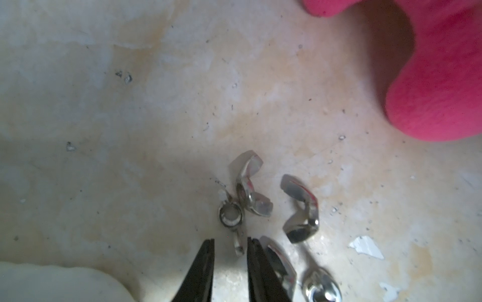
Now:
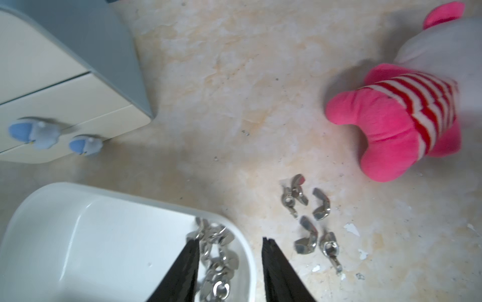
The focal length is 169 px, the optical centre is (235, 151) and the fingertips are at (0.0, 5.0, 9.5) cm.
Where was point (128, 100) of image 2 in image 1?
out of view
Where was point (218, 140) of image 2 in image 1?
[67, 105]
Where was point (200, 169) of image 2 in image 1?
[42, 174]
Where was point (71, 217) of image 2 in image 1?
out of view
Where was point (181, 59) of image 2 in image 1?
out of view
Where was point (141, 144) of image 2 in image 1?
out of view
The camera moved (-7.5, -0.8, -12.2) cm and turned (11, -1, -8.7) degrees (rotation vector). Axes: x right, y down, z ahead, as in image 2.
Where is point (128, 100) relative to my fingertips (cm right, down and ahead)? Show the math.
Match in image 1: out of view, so can't triangulate
Depth by eye: about 18.0 cm
Right of the camera: about -11.4 cm
Down from the camera: about -5.1 cm
From the fingertips = (right, down, depth) - fingertips = (-11.4, -5.1, 18.0) - (0.0, 5.0, 9.5) = (-11.4, -10.1, 8.5) cm
If I closed now, would that point be between the fingertips? no
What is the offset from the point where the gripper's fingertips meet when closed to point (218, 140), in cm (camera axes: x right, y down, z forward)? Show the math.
Match in image 1: (67, 105)
Lens distortion: small
Corrected for the turn = (67, 105) rotated by (-11, 1, 8.7) degrees = (86, 116)
Shift in x = 86 - 218 = -132 px
Pixels from centre = 86 - 235 = -149 px
Depth = (focal length * move right - pixels from centre * move ahead) / shift = (169 * (-7.5) - (-149) * (-12.2)) / (-132) = (-1267.5 - 1817.8) / (-132) = -3085.3 / (-132) = 23.4 cm
Right of the camera: about -2.4 cm
Down from the camera: about -1.3 cm
From the fingertips = (right, down, depth) - fingertips = (-2.4, -1.3, 23.4) - (0.0, 5.0, 9.5) = (-2.4, -6.3, 13.9) cm
If I closed now, would that point be between the fingertips? no
